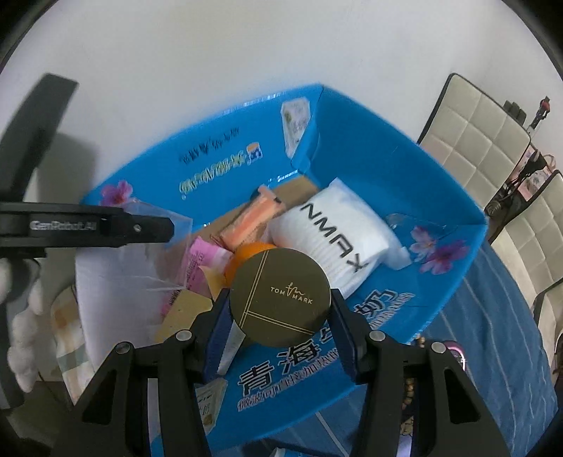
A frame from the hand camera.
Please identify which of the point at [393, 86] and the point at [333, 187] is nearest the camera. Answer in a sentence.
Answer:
Measured from the camera, the closer of the point at [393, 86] and the point at [333, 187] is the point at [333, 187].
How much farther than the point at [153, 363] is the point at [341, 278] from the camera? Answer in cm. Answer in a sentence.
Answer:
Taking the point at [153, 363] as the reference, the point at [341, 278] is farther away by 9.4 cm.
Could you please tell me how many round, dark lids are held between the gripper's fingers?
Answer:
One
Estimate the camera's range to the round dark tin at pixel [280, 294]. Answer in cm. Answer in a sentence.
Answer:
The round dark tin at pixel [280, 294] appears at a camera distance of 11.0 cm.
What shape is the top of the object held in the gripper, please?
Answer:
Round
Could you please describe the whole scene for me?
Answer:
A black gripper is holding a round, dark brownish object in front of an open blue container. Inside the container are assorted packages, including a white plastic bag with dark printing and some orange and pink items. A dark blue surface and a cream quilted object are visible to the right, and part of another black mechanical arm is on the left.
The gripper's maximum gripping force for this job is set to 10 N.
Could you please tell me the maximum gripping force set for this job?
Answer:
10 N
